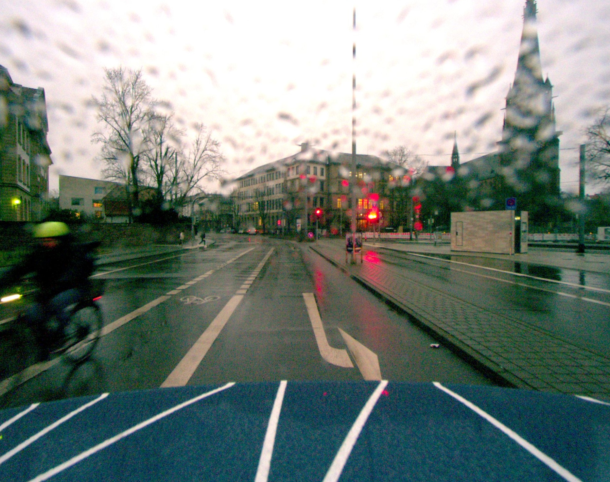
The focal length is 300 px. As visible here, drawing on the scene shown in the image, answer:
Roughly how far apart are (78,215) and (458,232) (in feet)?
101

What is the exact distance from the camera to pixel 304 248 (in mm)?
25701

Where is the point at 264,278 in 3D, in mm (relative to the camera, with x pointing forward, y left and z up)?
(10377, 1454, -1312)

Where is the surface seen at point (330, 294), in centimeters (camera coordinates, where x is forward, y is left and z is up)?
(780, -63, -137)

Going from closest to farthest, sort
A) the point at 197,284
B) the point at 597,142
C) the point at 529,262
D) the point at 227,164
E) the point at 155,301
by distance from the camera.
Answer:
the point at 155,301
the point at 197,284
the point at 529,262
the point at 227,164
the point at 597,142

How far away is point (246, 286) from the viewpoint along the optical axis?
886 centimetres

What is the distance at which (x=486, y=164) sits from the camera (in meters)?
16.4

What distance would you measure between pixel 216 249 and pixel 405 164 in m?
56.6

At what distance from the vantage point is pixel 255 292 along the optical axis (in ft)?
26.4

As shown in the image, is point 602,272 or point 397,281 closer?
point 397,281

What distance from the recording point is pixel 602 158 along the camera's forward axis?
43664 mm

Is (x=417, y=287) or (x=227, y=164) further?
(x=227, y=164)

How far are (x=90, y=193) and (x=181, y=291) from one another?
85922 mm

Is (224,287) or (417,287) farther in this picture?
(224,287)

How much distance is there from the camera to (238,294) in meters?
7.83

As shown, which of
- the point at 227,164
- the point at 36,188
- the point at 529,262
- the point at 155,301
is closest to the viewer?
the point at 155,301

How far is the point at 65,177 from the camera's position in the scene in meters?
70.8

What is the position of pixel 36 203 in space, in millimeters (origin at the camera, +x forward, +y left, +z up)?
(38343, 37140, 5083)

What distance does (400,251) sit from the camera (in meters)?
22.6

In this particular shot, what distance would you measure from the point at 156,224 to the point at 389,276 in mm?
29336

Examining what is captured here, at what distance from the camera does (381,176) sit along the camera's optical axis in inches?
2965

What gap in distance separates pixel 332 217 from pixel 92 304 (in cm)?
7319

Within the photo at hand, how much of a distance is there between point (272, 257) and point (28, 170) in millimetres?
40571
